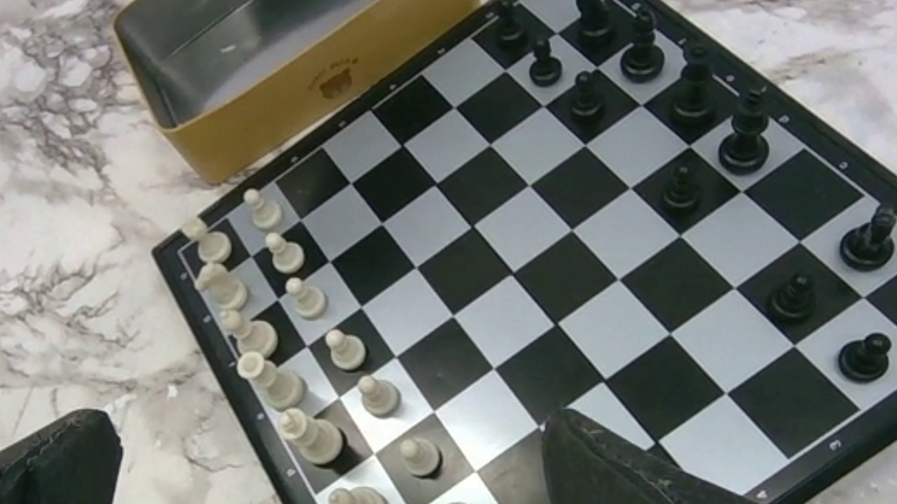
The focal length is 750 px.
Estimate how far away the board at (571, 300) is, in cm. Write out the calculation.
Physical size ≈ 28.3 cm
Opposite edges: (281, 498), (829, 126)
Apparent size = √((829 − 281)² + (498 − 126)²) = 662 px
Depth = focal length × physical size / apparent size = 750 × 28.3 / 662 = 32.1 cm
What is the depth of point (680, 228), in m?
0.316
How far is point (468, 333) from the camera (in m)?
0.330
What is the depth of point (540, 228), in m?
0.338
